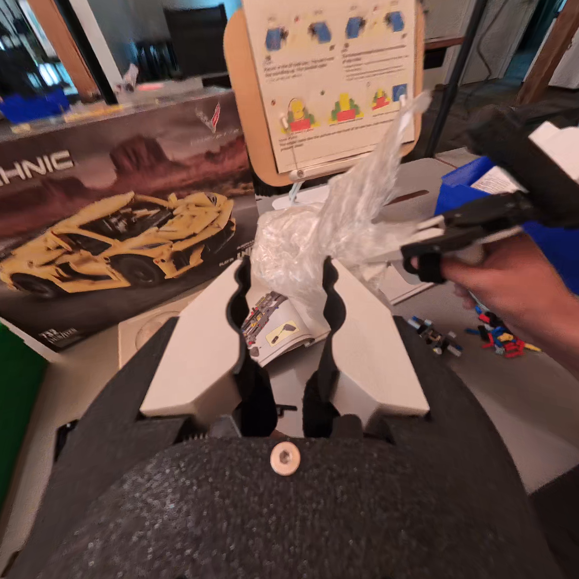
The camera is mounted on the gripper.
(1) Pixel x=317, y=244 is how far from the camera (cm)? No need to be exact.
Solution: approximately 23 cm
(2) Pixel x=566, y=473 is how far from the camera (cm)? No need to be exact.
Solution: approximately 24 cm
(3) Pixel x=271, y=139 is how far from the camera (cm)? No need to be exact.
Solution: approximately 41 cm
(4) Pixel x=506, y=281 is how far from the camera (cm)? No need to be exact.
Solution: approximately 22 cm
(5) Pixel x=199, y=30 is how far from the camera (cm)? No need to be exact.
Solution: approximately 177 cm
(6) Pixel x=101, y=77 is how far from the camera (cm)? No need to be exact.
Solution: approximately 101 cm
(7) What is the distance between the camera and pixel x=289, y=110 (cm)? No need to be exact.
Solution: approximately 40 cm
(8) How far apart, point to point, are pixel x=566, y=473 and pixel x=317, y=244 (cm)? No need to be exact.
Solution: approximately 33 cm
